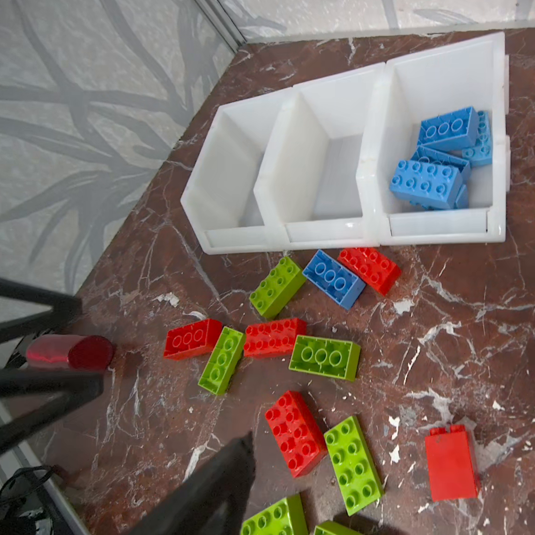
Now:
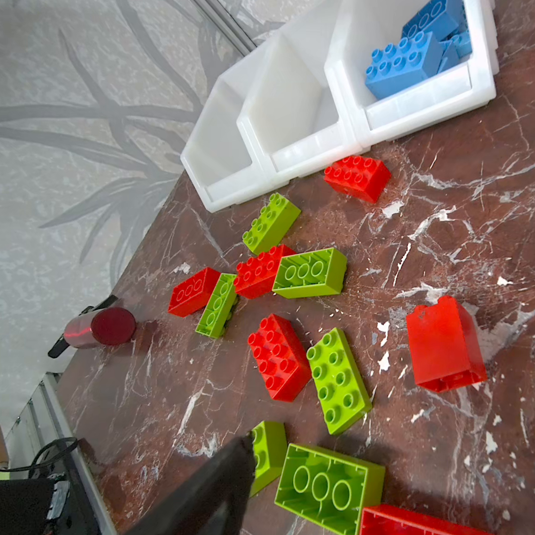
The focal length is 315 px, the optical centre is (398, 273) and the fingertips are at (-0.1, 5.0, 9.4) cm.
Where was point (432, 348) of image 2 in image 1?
[446, 472]
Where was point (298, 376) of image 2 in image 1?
[317, 457]
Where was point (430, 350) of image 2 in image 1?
[445, 474]
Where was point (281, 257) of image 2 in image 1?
[297, 334]
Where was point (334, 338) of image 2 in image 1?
[351, 427]
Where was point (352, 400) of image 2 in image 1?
[370, 491]
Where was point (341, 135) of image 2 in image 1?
[363, 231]
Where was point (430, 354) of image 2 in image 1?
[444, 478]
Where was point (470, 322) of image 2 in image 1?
[471, 443]
